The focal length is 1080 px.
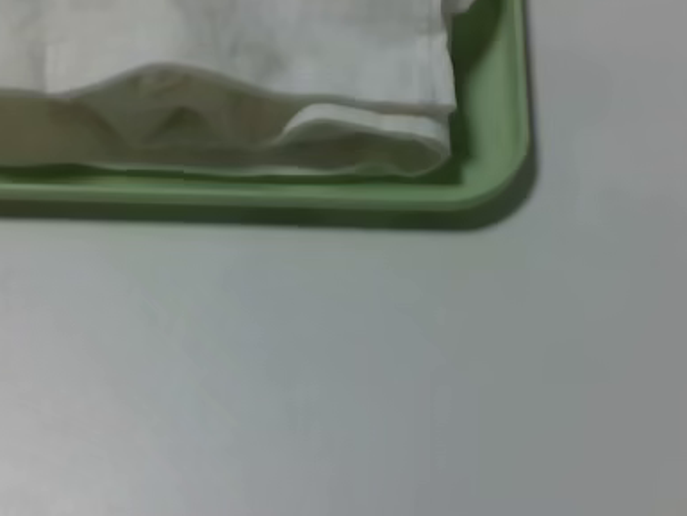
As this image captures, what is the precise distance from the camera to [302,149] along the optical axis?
1.092 ft

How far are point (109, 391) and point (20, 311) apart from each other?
0.039 meters

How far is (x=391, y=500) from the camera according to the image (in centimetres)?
28.8

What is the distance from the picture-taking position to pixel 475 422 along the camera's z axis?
29.9cm

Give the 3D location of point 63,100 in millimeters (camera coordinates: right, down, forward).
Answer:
(-82, -46, 319)

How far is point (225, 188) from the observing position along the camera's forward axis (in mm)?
332

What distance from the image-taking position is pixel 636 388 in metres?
0.304

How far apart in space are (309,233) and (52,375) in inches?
3.37

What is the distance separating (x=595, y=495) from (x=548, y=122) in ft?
0.401

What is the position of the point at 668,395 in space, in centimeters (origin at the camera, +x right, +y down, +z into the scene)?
(9.0, 3.8, 30.2)

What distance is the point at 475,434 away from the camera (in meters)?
0.297

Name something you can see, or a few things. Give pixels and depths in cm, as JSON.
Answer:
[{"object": "tray", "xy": [489, 179], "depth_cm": 33.4}]

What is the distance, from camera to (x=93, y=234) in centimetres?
33.4

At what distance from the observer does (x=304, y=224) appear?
33.4 centimetres

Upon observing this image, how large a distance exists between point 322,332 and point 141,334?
5.2cm
